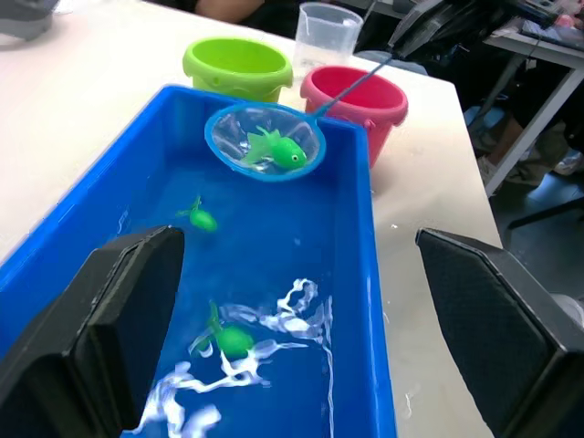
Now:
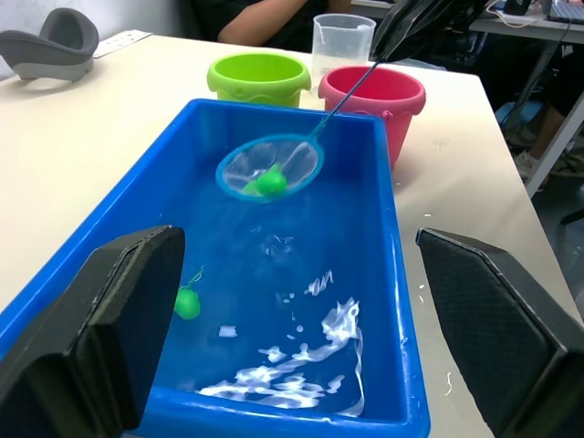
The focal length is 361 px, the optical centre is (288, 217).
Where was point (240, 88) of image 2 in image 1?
[217, 77]
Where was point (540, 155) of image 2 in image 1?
[498, 161]
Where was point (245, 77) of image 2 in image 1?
[224, 62]
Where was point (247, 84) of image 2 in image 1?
[228, 75]
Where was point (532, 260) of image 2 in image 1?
hidden
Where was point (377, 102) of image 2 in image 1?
[361, 110]
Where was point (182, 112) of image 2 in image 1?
[155, 99]
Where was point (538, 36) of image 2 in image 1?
[510, 48]
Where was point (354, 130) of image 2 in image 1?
[335, 136]
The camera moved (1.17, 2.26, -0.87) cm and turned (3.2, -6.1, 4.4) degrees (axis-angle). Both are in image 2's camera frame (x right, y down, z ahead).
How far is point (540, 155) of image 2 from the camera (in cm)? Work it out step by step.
Same point in image 1: (498, 161)
Lens distortion: small
Corrected for the turn = (498, 161) rotated by (-3.2, 6.1, -4.4) degrees = (546, 160)
Shift in x = 546 − 540 = 6 px, too small to triangulate
Depth ≈ 135.6 cm
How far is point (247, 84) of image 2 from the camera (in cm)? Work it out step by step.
Same point in image 1: (228, 75)
Lens distortion: small
Corrected for the turn = (228, 75) rotated by (-3.2, 6.1, -4.4) degrees = (258, 103)
Shift in y = 103 − 84 = 19 px
Pixels from centre = 103 − 217 = -114 px
Depth = (focal length × move down − pixels from centre × move ahead) / shift = (361 × 2.26 − (-114) × (-0.87)) / 19 = (815.86 − 99.18) / 19 = 716.68 / 19 = 37.7 cm
